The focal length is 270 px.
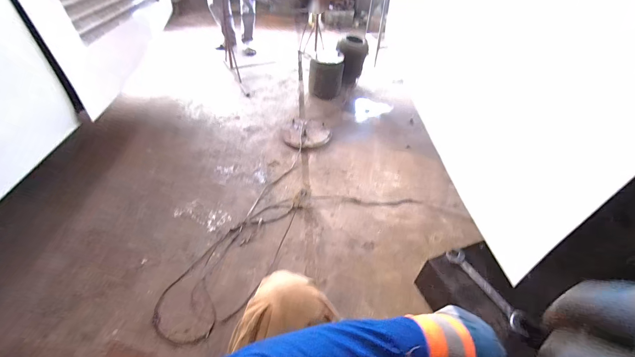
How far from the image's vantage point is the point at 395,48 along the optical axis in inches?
84.26

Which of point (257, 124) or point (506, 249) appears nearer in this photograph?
point (506, 249)

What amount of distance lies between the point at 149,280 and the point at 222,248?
22.9cm

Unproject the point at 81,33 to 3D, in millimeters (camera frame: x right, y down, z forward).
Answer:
(-897, -552, 1022)

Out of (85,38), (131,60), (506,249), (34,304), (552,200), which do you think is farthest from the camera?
(131,60)

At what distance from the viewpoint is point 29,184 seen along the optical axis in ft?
2.763

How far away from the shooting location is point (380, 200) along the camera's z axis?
1.180 metres

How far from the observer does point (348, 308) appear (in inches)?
32.45

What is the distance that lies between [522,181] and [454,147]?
9.85 inches

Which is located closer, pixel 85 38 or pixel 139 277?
pixel 139 277

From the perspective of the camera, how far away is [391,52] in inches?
84.88

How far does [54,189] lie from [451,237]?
1.462m

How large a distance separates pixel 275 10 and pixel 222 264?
2329 millimetres

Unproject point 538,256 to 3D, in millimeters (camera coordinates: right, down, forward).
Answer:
(422, 150, 514)

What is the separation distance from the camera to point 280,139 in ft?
4.739

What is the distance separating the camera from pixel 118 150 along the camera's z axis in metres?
1.188

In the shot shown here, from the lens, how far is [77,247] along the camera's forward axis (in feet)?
2.973

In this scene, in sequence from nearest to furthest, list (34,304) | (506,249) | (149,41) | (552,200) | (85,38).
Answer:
(552,200) → (506,249) → (34,304) → (85,38) → (149,41)

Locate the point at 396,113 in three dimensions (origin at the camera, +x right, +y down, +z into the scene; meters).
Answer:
(0.512, -0.423, 1.751)

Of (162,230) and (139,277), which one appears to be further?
(162,230)

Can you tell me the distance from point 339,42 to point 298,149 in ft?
2.708

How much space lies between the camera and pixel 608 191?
0.397 metres

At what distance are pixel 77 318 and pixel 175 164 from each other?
68.7 centimetres
